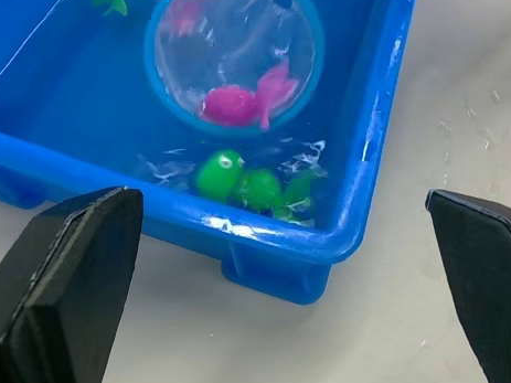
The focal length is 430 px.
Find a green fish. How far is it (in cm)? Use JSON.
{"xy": [220, 173], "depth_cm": 18.9}
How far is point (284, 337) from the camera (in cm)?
18.5
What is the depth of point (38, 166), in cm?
13.7
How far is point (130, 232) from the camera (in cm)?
9.3
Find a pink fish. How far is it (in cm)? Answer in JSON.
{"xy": [243, 102], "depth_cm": 18.8}
